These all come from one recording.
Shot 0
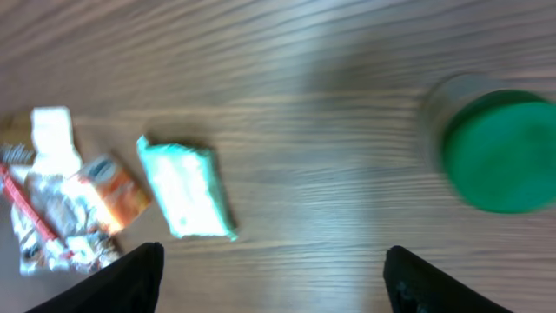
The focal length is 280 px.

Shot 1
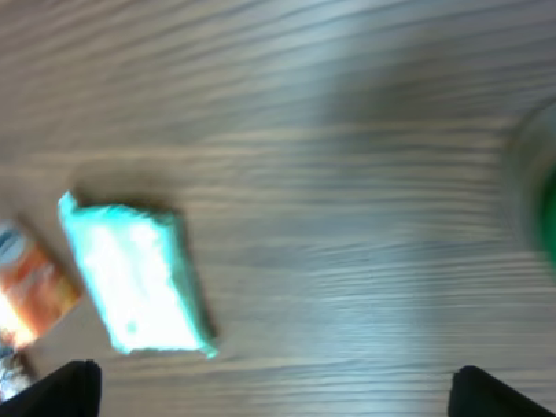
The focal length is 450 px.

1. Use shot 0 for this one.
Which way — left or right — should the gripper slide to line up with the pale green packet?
left
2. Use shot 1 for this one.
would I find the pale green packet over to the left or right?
left
